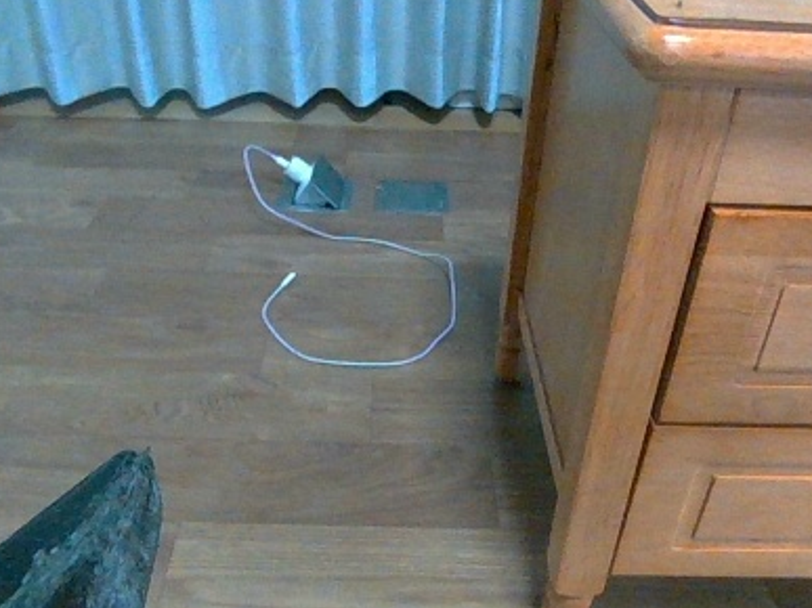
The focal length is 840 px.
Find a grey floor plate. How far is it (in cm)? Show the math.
Pixel: (414, 198)
Edges: (376, 195), (447, 198)
Size in pixels = √((447 − 376)² + (198 − 195)²) = 71 px
Actual size ≈ 11.9 cm
Depth = focal length × actual size ÷ size in pixels = 840 × 11.9 ÷ 71 = 140.8 cm
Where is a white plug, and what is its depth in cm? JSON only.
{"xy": [296, 170], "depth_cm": 140.5}
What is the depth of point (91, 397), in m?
0.953
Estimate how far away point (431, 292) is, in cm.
114.9
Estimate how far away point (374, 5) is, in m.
1.567
